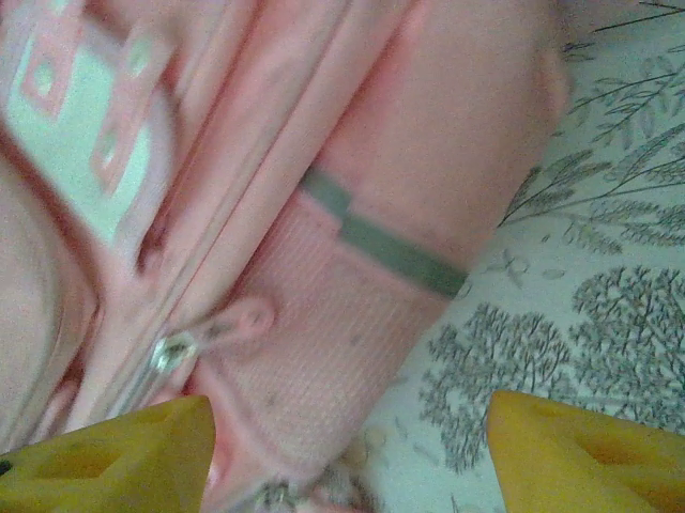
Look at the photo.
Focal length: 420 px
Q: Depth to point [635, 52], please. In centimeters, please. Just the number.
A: 13.1
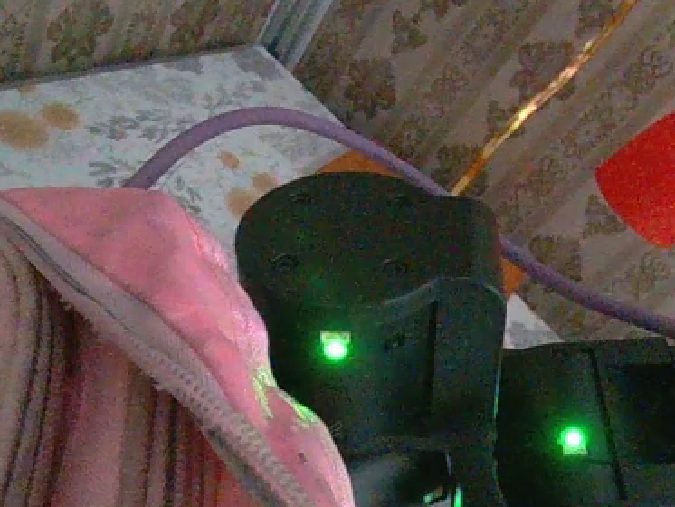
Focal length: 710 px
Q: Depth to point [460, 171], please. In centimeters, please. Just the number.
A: 78.8
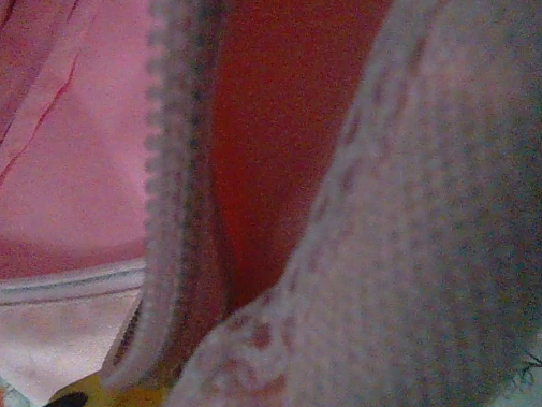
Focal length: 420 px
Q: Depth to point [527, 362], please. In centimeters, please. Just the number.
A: 10.8
